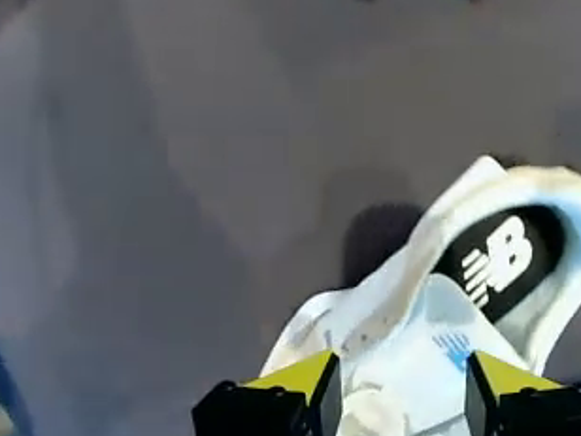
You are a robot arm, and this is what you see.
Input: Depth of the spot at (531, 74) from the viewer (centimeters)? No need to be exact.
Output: 24 centimeters
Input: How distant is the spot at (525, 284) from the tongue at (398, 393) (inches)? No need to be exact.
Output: 4 inches
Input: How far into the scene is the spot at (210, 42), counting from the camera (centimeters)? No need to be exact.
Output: 29 centimeters
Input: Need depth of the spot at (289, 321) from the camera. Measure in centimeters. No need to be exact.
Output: 28 centimeters
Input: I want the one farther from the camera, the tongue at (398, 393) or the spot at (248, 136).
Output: The spot at (248, 136)
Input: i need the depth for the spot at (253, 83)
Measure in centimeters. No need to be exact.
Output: 28 centimeters
